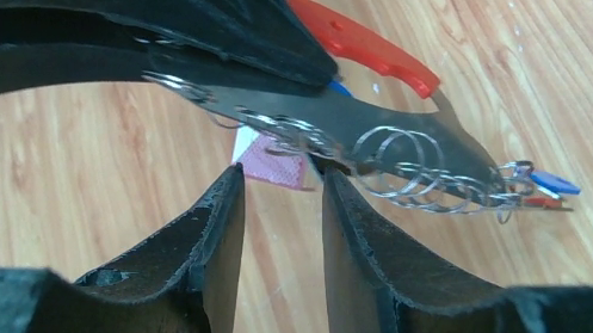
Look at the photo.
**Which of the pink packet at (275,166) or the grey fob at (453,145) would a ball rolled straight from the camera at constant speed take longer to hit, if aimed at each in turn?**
The pink packet.

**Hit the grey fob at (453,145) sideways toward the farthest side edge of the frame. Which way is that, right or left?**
Left.

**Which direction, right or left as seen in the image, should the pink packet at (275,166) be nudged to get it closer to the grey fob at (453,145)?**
Right.

